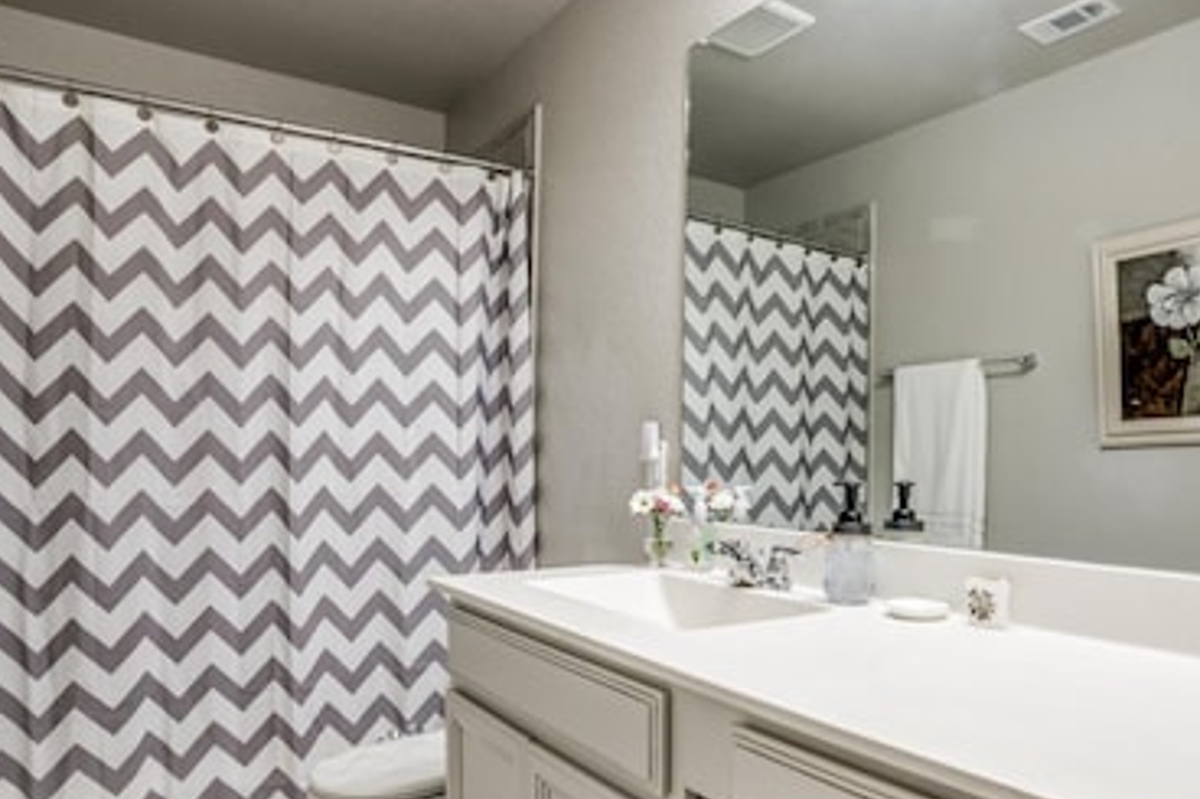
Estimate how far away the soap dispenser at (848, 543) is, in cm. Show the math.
Opposite edges: (849, 481), (848, 605)
True span ~ 21.5 cm
Span in pixels = sqrt((849 - 848)**2 + (605 - 481)**2) = 124 px
Focal length ~ 850 px
Distance from the camera = focal length * true span / span in pixels = 850 * 21.5 / 124 = 147.4 cm
